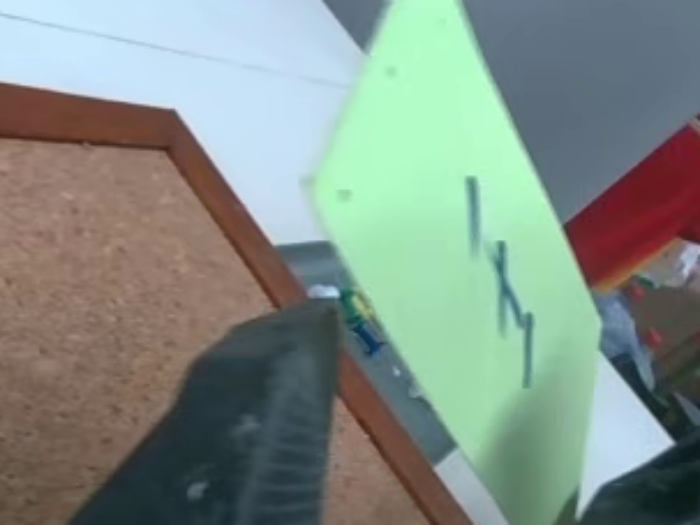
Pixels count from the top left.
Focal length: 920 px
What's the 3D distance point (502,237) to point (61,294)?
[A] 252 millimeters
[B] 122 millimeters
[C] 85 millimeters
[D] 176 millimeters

B

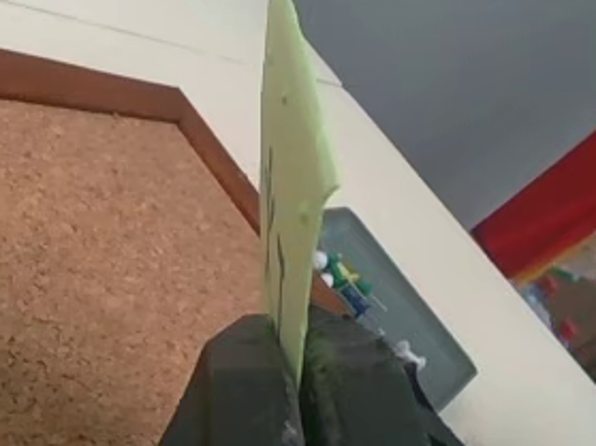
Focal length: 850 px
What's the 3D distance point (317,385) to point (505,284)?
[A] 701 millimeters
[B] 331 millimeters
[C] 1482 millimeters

A

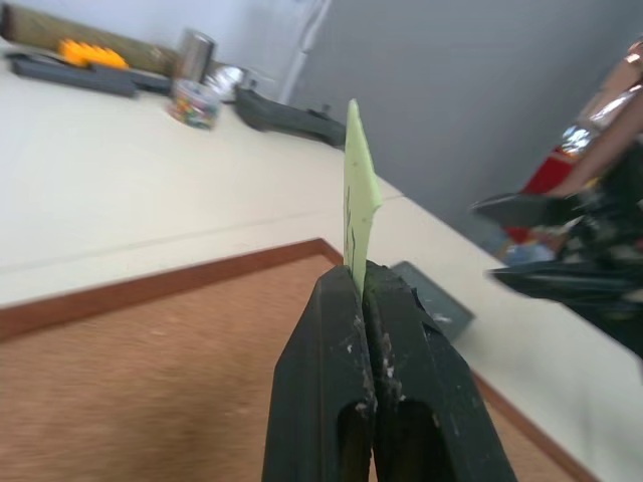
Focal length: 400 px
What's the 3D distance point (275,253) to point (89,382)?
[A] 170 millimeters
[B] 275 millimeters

A

